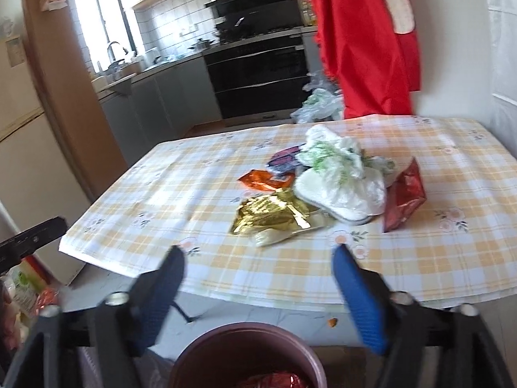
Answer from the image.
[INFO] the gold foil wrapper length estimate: 13.4 centimetres
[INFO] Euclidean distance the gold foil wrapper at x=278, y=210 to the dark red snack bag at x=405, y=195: 20.4 centimetres
